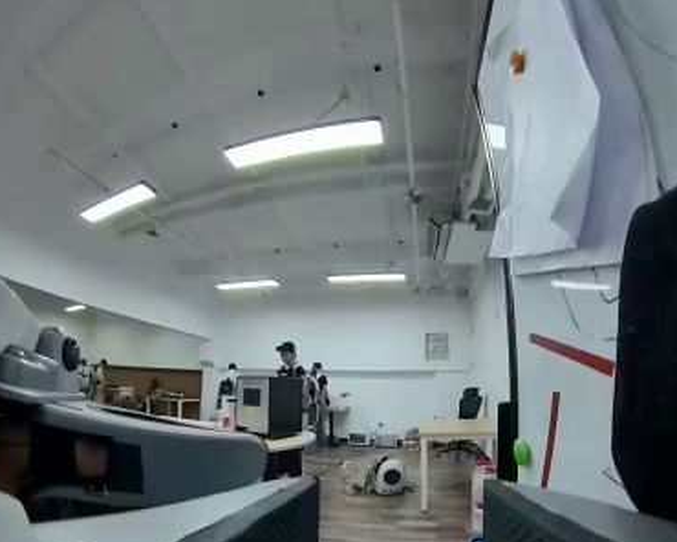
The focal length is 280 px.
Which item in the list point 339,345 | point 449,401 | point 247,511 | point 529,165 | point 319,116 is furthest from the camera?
point 339,345

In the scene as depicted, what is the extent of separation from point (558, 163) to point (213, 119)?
3310mm

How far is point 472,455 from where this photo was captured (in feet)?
10.73

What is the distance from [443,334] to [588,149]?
488.8 centimetres

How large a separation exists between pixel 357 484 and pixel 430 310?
10.464ft

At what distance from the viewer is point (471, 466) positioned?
9.140 feet

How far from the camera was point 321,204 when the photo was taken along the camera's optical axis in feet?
11.67

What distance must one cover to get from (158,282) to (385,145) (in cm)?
474.4

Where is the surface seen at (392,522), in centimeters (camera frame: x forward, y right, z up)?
(162.2, 36.1, -202.1)

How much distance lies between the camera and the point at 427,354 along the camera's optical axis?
4.49 metres

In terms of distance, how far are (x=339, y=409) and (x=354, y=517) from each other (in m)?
2.81

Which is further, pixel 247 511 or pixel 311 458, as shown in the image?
pixel 311 458

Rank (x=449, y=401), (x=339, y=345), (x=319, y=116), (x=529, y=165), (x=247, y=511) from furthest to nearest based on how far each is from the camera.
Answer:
1. (x=339, y=345)
2. (x=449, y=401)
3. (x=319, y=116)
4. (x=529, y=165)
5. (x=247, y=511)

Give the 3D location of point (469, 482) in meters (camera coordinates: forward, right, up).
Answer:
(2.270, 1.425, -2.341)

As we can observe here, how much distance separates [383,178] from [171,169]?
8.571 ft

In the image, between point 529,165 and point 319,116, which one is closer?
point 529,165

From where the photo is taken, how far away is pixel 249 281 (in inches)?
199.24

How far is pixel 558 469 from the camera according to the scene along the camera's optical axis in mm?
137

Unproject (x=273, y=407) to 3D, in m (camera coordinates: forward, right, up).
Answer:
(1.896, -0.516, -0.979)

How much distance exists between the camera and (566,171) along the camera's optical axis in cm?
16.8

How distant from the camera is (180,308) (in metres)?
5.37

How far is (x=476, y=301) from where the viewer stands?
4.17 m

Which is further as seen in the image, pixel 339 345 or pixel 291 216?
pixel 339 345
